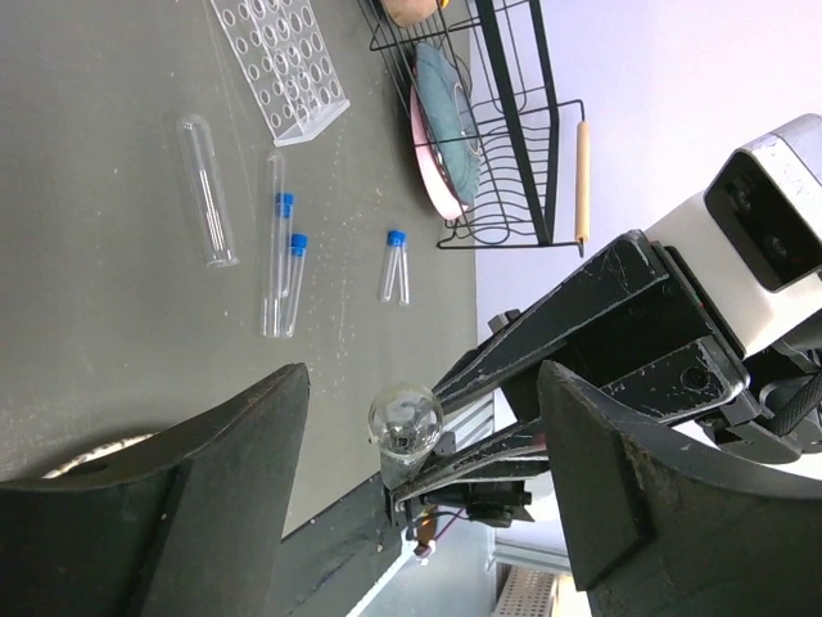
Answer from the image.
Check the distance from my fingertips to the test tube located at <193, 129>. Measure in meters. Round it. 0.28 meters
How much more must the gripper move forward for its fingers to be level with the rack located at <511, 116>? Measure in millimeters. 391 millimeters
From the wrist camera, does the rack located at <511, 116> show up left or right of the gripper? Right
